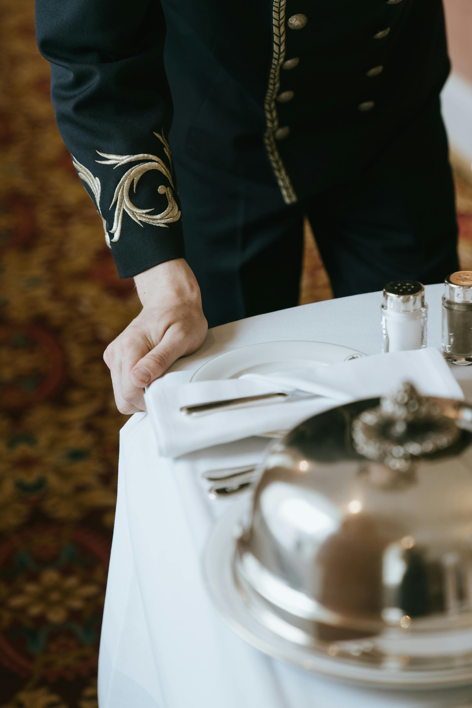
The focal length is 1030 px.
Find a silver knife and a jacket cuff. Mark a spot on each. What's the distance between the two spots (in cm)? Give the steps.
Silver knife: pixel (245, 401), depth ≈ 110.5 cm
Jacket cuff: pixel (147, 248), depth ≈ 138.4 cm
Offset across the image ≈ 23.2 cm
Depth offset = 138.4 - 110.5 = 27.9 cm
Total distance = √(offset across the image² + depth offset²) = √(23.2² + 27.9²) = 36.3 cm
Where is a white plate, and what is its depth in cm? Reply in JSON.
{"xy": [273, 359], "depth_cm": 123.8}
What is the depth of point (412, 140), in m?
1.780
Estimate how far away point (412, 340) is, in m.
1.197
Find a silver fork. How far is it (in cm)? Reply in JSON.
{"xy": [231, 486], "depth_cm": 101.2}
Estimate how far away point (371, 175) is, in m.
1.779
